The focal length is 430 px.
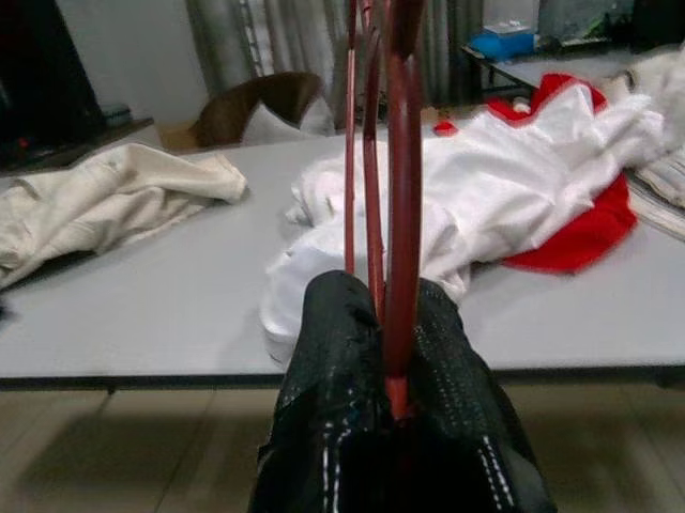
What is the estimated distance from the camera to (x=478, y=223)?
13.47 inches

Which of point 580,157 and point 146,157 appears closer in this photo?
point 580,157

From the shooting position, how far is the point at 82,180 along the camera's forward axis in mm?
569

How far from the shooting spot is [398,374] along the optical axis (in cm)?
6.3

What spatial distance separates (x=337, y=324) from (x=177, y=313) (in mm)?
364

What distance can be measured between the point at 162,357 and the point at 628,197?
1.503 ft

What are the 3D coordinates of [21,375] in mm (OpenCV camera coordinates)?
(-261, 97, 352)

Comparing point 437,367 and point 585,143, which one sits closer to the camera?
point 437,367

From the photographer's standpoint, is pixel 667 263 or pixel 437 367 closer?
pixel 437 367

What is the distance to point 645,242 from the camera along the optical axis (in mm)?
376

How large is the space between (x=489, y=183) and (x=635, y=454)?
825 mm

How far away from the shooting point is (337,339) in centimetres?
6.4

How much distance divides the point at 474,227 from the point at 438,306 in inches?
10.95

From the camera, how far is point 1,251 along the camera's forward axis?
1.597ft

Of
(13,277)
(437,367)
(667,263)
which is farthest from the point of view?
(13,277)

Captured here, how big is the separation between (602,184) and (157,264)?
462 millimetres

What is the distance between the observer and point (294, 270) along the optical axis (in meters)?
0.302

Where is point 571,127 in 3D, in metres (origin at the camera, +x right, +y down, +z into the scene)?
(0.224, -0.127, 0.426)

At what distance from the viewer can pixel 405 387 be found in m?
0.063

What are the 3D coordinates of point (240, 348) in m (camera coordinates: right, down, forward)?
(-0.080, 0.072, 0.336)

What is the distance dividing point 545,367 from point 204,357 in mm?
242

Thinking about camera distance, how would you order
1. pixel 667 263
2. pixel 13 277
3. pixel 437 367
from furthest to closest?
1. pixel 13 277
2. pixel 667 263
3. pixel 437 367

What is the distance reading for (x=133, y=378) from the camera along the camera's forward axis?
1.077ft
